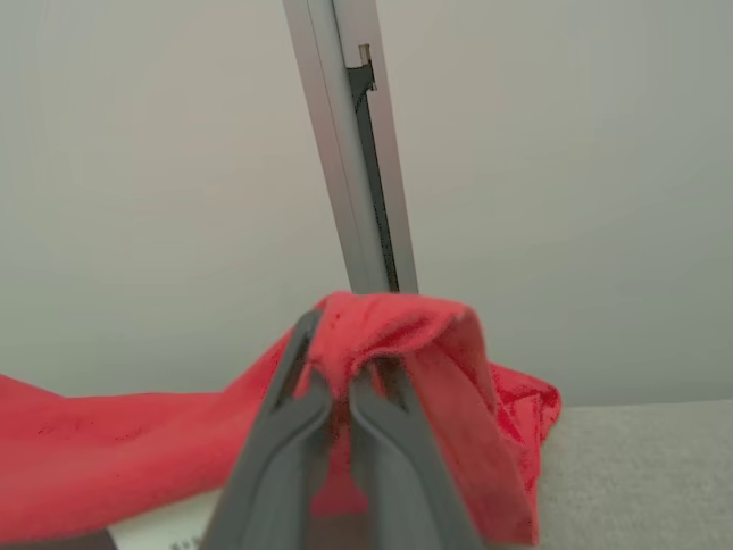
[request] How far is the grey metal post seen at (340, 122) from where the picture was taken, in cm?
[reply] 45.7
[request] What depth would a depth sensor at the camera report for the point at (15, 56), in cm?
[reply] 45.8
[request] Out of the point at (475, 58) and the point at (634, 372), which one is the farther away?
[reply] point at (634, 372)
[request] How far is the point at (475, 58) located from the grey metal post seen at (340, 122), in cm?
[reply] 11.5
[request] What's the length of the vector from the point at (634, 372) to the point at (15, 56), in cm?
[reply] 62.5
